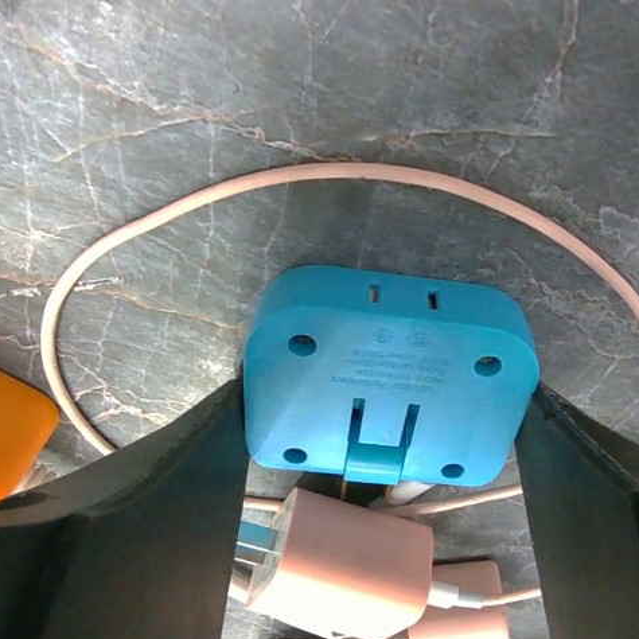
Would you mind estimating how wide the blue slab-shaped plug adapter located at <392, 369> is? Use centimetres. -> 6.4
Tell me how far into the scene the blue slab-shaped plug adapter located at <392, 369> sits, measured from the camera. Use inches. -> 5.0
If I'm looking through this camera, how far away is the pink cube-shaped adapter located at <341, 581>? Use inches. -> 5.9
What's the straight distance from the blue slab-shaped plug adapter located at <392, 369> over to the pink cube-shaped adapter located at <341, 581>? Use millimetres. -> 63
